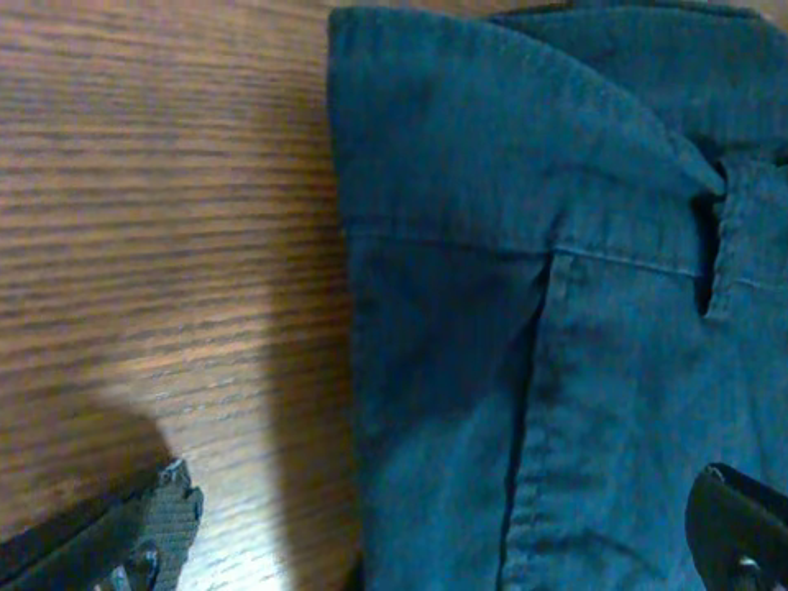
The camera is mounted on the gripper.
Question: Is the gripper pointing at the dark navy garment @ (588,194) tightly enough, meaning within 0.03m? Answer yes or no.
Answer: no

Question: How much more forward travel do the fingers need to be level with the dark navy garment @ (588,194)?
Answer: roughly 0.047m

